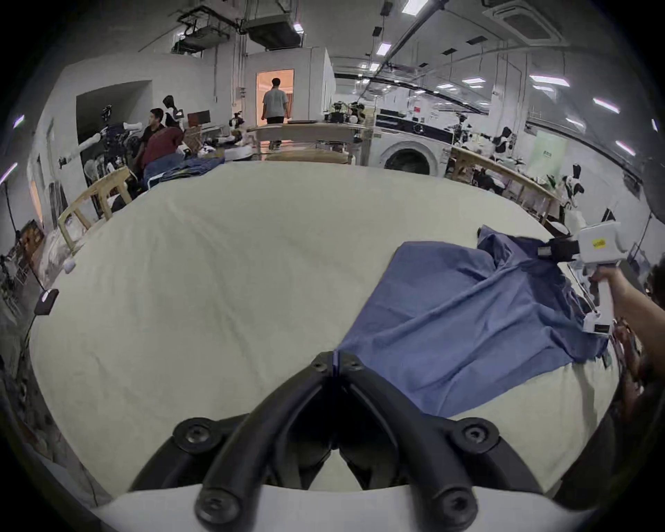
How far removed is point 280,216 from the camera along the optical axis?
1.311ft

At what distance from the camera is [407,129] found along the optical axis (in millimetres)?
1041

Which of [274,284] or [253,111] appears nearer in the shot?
[274,284]

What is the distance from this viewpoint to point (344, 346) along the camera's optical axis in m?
0.192

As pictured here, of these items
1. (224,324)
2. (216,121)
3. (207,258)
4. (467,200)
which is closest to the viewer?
(224,324)

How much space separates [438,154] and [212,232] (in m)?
1.465

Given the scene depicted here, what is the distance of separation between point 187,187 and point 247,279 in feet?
1.897

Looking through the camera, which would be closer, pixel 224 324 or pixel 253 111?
pixel 224 324

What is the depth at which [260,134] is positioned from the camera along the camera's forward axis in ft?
3.832

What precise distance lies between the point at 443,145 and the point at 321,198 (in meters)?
1.211

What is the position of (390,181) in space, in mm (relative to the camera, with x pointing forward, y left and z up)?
(685, -220, 324)

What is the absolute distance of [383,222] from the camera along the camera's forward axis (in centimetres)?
41.4

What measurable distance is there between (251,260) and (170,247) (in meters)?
0.194

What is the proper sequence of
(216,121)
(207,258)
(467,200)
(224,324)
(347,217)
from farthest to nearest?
(216,121) > (467,200) > (347,217) > (207,258) > (224,324)

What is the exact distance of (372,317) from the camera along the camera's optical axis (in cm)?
21.9

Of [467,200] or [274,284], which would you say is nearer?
[274,284]

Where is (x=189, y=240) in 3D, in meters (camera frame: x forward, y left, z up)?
(0.319, 0.280, 0.051)

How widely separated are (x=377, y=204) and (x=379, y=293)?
0.317m

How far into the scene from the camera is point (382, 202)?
0.504m

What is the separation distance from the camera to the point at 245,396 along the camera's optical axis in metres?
0.154

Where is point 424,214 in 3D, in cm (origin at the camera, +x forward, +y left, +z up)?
(47.9, -24.5, 13.9)

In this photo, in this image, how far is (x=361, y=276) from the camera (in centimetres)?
28.2

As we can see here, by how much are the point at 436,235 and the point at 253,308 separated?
0.389 metres
